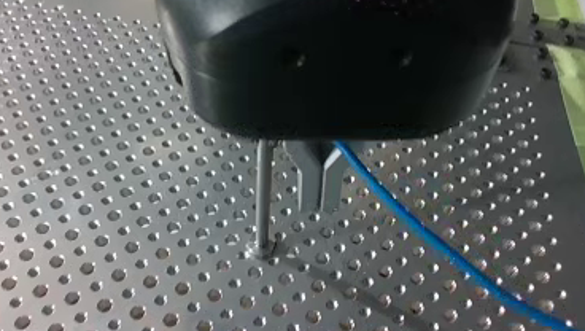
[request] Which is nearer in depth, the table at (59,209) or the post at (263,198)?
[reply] The post
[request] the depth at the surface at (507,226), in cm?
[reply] 33.6 cm
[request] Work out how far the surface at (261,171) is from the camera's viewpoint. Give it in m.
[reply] 0.249 m
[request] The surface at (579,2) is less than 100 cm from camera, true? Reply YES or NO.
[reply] YES
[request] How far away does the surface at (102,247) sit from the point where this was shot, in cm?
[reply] 30.4 cm
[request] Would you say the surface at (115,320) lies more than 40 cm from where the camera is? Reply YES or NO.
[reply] NO
